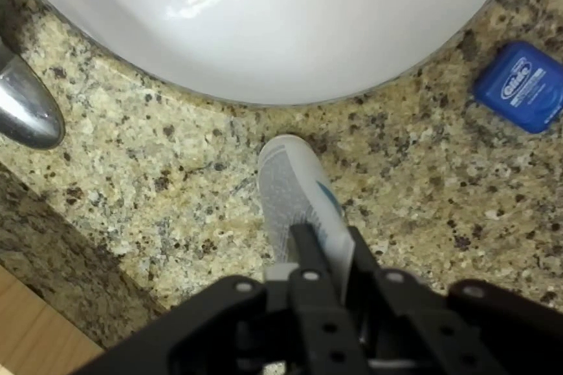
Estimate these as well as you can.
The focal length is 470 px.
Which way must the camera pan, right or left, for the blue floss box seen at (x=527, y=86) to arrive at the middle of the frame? right
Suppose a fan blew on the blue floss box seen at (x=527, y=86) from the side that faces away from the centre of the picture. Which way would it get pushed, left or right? left
